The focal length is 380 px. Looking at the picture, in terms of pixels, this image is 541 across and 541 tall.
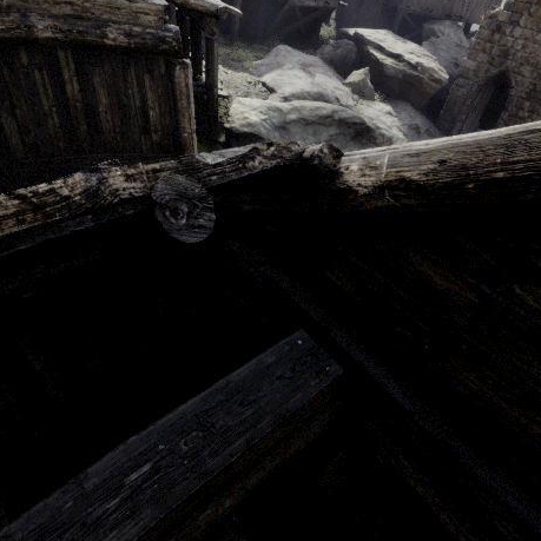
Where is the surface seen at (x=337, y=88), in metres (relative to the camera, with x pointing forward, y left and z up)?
(16.87, -3.09, 8.30)

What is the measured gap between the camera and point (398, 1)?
84.5ft

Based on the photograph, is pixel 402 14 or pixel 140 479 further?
pixel 402 14

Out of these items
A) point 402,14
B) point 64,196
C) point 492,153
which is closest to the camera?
point 64,196

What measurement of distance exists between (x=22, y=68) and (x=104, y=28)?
5.30 feet

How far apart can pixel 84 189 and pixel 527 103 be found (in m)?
20.9

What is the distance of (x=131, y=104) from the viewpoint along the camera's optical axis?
7711 mm

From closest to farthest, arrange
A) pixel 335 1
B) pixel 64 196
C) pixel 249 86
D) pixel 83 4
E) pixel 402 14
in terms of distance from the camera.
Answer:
pixel 64 196
pixel 83 4
pixel 249 86
pixel 335 1
pixel 402 14

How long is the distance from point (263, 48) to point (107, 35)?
1752 cm

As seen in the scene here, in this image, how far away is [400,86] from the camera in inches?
734

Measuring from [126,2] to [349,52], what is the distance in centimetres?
1627

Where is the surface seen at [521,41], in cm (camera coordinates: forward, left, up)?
(1583, -1096, 998)

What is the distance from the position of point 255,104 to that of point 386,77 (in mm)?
8995

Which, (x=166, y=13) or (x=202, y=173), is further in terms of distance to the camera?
(x=166, y=13)

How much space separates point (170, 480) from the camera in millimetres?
1735

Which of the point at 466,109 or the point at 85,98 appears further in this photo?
the point at 466,109

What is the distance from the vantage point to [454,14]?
2737 centimetres

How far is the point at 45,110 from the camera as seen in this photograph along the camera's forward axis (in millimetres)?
7270

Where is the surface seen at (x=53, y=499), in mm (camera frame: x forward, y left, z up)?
(1639, 906, -956)

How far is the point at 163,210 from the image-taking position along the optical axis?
4.97 feet

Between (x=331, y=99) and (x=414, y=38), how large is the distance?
20.2 metres

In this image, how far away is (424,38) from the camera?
25733 mm

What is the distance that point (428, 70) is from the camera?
17577 millimetres
